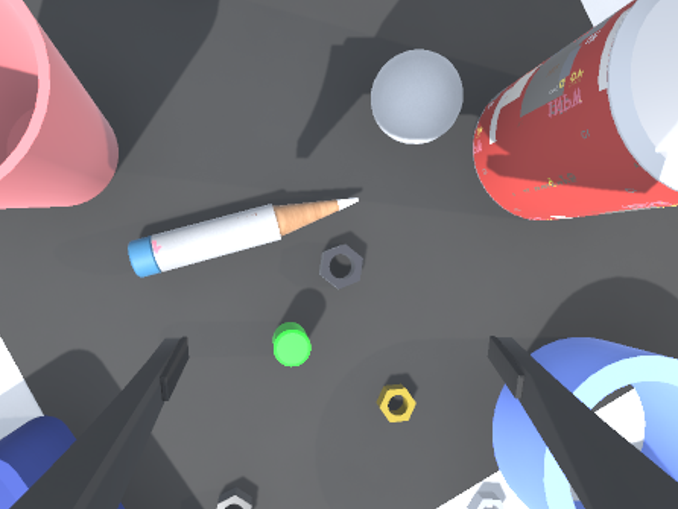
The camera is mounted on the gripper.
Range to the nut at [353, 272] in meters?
0.241m
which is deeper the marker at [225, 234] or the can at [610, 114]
the marker
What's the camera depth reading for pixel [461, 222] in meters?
0.259m
